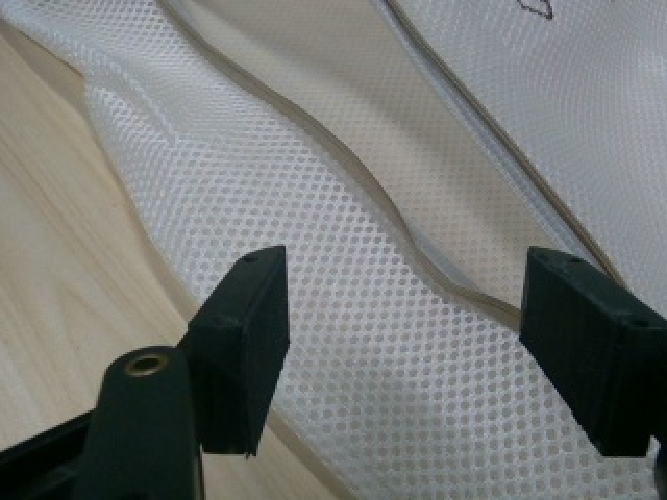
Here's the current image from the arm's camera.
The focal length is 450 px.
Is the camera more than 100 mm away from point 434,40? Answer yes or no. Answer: Yes.
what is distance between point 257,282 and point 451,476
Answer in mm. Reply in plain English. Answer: About 89 mm apart.
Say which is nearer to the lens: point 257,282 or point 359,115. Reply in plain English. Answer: Point 257,282 is closest.
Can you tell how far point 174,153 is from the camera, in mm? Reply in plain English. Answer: Approximately 179 mm.
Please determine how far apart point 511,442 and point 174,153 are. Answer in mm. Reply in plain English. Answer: They're about 156 mm apart.
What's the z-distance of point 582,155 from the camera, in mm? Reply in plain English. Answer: Point 582,155 sits about 184 mm away.
